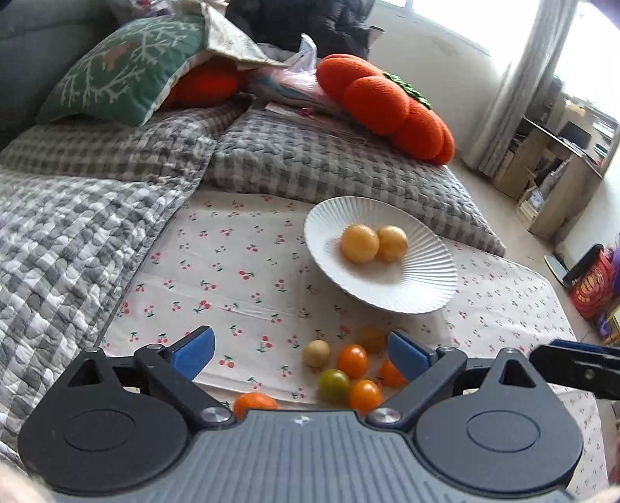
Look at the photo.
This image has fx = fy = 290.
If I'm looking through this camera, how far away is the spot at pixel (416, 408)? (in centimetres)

Close to 6.2 centimetres.

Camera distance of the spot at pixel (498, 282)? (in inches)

Maybe 17.5 inches.

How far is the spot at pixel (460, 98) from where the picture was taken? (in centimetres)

The depth is 179.2 centimetres.

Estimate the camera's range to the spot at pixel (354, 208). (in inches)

The spot at pixel (354, 208) sits about 16.3 inches away.

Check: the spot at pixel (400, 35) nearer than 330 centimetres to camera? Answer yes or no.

yes

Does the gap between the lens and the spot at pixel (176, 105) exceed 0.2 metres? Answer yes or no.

yes

